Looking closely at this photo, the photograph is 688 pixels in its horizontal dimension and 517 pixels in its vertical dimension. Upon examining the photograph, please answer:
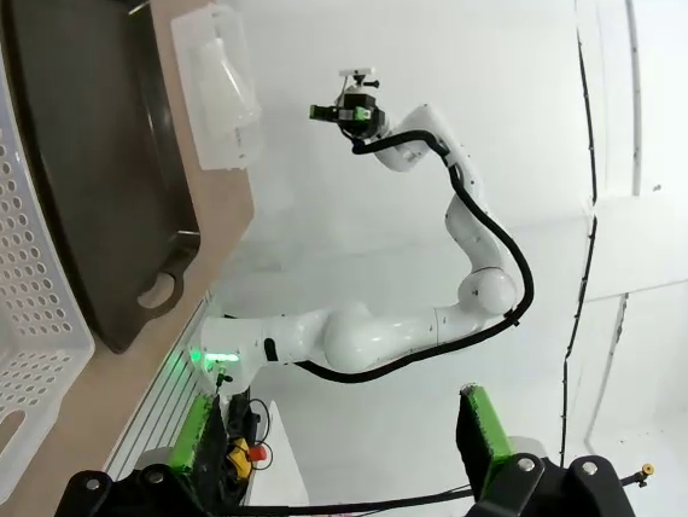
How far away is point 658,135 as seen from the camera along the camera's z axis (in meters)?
1.367

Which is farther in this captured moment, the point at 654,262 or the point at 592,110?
the point at 654,262

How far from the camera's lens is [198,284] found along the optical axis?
65.5 cm

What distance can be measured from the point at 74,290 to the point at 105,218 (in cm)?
10.3

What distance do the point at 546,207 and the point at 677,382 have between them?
1597mm

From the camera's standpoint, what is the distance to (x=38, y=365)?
25.0 cm

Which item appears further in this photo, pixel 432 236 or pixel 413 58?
pixel 432 236

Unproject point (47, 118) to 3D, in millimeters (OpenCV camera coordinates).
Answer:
(-271, -130, 324)

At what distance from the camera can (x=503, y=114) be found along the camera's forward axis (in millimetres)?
1423

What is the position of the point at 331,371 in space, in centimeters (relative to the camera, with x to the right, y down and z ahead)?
(-2.8, 25.3, 96.3)

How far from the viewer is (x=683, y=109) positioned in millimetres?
1300

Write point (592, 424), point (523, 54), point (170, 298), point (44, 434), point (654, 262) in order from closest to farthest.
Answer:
point (44, 434), point (170, 298), point (523, 54), point (654, 262), point (592, 424)

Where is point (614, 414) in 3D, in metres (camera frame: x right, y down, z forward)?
(1.617, 0.914, 2.140)

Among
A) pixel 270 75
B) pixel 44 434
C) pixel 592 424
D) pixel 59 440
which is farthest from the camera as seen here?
pixel 592 424

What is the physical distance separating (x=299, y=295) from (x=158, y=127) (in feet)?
4.464

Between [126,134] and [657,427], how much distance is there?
124.08 inches

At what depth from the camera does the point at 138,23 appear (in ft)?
1.564

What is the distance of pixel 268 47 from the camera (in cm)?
142.0

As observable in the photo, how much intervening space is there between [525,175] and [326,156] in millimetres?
746

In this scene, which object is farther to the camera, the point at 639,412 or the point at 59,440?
the point at 639,412

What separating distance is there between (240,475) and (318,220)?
1.017 m

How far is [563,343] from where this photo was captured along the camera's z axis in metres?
1.884

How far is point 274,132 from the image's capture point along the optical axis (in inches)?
61.49
